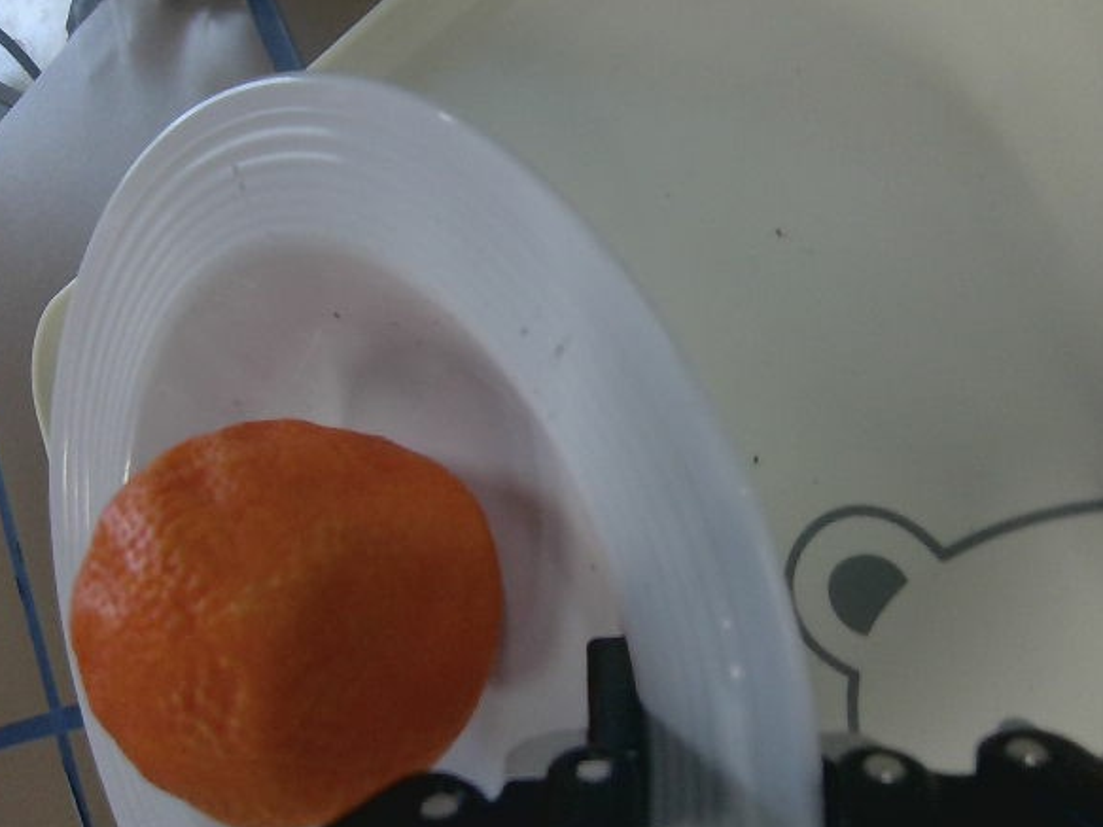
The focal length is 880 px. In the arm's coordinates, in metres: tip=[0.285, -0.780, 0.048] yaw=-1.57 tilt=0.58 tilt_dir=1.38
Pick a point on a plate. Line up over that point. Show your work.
Plate: pixel (320, 250)
Spot straight below the gripper: (739, 636)
Gap right in the picture ≈ -0.046 m
Gap up in the picture ≈ 0.082 m
Picture right, in the arm's axes = (cos(yaw), sin(yaw)) = (cos(-1.57), sin(-1.57)) = (0.001, -1.000)
Picture up, in the arm's axes = (-sin(yaw), cos(yaw)) = (1.000, 0.001)
Move = gap right × picture right + gap up × picture up = -0.046 × (0.001, -1.000) + 0.082 × (1.000, 0.001) = (0.082, 0.046) m
Target = tip + move = (0.285, -0.780) + (0.082, 0.046) = (0.367, -0.734) m
Distance to move = √(0.082² + 0.046²) = 0.094 m
Lined up already (within 0.02 m)? 0.094 ≥ 0.02, so no
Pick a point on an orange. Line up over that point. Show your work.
Orange: pixel (286, 615)
Spot straight below the gripper: (739, 636)
Gap right in the picture ≈ -0.032 m
Gap up in the picture ≈ 0.023 m
Picture right, in the arm's axes = (cos(yaw), sin(yaw)) = (cos(-1.57), sin(-1.57)) = (0.001, -1.000)
Picture up, in the arm's axes = (-sin(yaw), cos(yaw)) = (1.000, 0.001)
Move = gap right × picture right + gap up × picture up = -0.032 × (0.001, -1.000) + 0.023 × (1.000, 0.001) = (0.023, 0.032) m
Target = tip + move = (0.285, -0.780) + (0.023, 0.032) = (0.308, -0.748) m
Distance to move = √(0.023² + 0.032²) = 0.039 m
Lined up already (within 0.02 m)? 0.039 ≥ 0.02, so no
